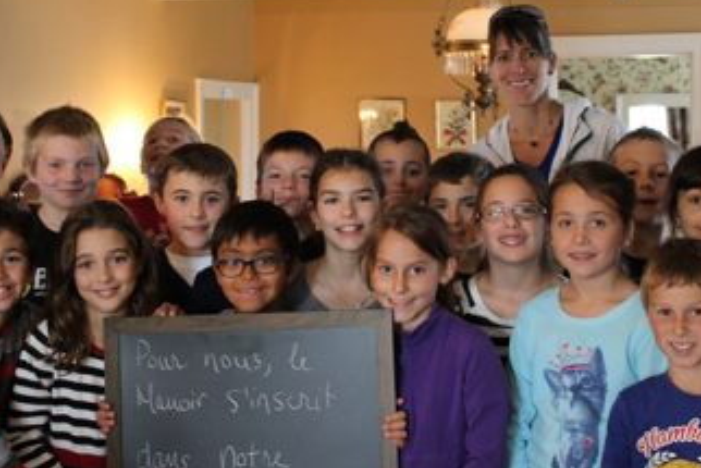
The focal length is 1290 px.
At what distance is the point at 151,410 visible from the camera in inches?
90.3

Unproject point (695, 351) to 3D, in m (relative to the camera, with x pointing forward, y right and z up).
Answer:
(2.03, 0.54, -0.18)

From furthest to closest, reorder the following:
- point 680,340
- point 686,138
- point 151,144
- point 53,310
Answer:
1. point 686,138
2. point 151,144
3. point 53,310
4. point 680,340

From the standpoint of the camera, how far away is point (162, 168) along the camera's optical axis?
282 cm

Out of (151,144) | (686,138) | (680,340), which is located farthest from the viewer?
(686,138)

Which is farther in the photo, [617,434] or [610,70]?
[610,70]

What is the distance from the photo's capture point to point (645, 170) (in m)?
2.94

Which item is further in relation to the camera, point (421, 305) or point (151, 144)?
point (151, 144)

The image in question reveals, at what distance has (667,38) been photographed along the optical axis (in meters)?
9.11

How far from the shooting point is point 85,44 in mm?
7066

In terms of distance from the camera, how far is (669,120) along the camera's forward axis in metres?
9.27

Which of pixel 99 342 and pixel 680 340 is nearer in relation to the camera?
pixel 680 340

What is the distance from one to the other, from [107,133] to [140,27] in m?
0.89

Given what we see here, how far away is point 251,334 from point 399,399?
28 centimetres

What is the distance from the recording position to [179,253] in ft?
9.17

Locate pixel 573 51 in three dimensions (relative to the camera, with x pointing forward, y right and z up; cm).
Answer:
(928, 161, 132)

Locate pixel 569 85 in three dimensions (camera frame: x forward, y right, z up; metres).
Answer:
(9.15, 1.56, 1.05)

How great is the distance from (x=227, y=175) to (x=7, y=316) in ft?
1.89

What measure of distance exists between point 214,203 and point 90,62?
4570 millimetres

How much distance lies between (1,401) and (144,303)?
320 mm

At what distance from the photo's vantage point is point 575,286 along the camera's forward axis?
230 centimetres

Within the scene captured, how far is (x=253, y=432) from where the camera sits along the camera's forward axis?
7.45 feet

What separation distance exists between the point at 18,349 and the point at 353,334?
684 millimetres
